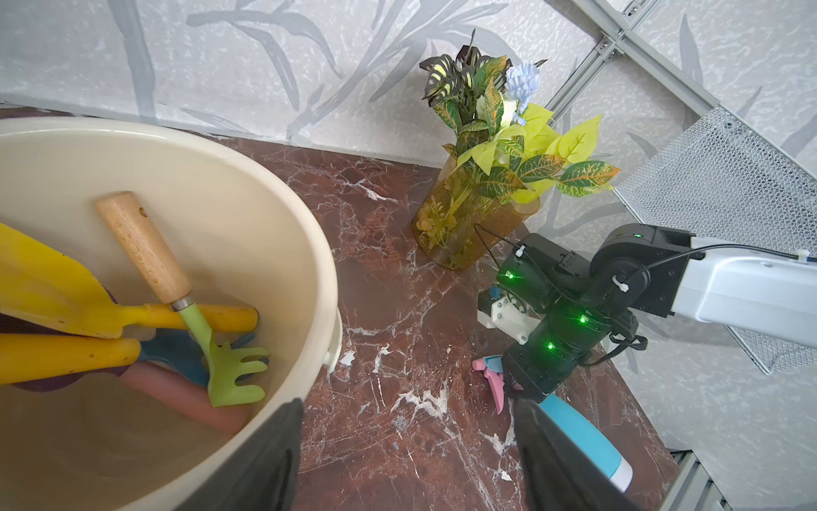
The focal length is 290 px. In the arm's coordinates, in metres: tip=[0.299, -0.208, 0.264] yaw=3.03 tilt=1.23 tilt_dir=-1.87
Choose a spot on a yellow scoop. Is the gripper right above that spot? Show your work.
Yellow scoop: at (75, 299)
Where the gripper would land: (284, 482)
Gap right in the image ~ -0.165 m
Gap up in the image ~ 0.074 m
Image right, in the arm's axes = (cos(yaw), sin(yaw)) = (cos(3.03), sin(3.03)) = (-0.994, 0.111)
Image up, in the arm's axes = (-sin(yaw), cos(yaw)) = (-0.111, -0.994)
Move = gap right * image right + gap up * image up = -0.165 * (-0.994, 0.111) + 0.074 * (-0.111, -0.994) = (0.156, -0.092) m
Target = tip + move = (0.299, -0.208) + (0.156, -0.092) = (0.455, -0.300) m
Distance to move = sqrt(0.156**2 + (-0.092)**2) = 0.181 m
Lined up (within 0.02 m)? 0.181 >= 0.02, so no
